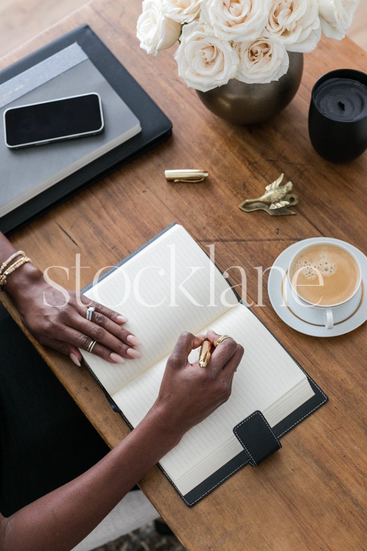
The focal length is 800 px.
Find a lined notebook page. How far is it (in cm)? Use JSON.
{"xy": [247, 397], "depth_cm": 102.0}
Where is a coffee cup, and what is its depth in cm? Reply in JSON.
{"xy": [324, 281], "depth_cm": 103.2}
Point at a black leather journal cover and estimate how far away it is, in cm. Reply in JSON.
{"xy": [243, 431], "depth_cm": 99.0}
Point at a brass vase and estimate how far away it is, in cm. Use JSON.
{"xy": [254, 96], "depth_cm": 107.8}
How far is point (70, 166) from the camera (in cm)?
114.6
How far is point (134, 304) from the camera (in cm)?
106.9
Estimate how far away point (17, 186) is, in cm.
113.4
